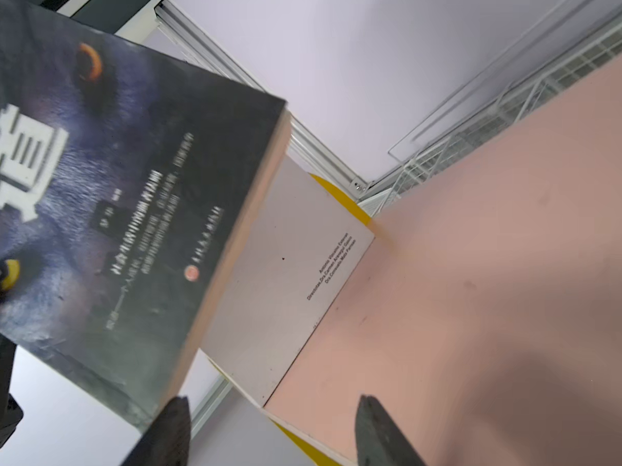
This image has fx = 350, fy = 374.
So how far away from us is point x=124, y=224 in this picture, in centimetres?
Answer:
14.9 cm
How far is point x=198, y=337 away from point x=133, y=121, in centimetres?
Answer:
9.8 cm
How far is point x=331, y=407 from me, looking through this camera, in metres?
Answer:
0.167 m
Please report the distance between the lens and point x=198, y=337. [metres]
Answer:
0.149 m
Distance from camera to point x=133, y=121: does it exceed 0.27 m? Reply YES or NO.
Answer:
NO
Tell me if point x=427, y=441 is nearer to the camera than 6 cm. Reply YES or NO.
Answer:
NO
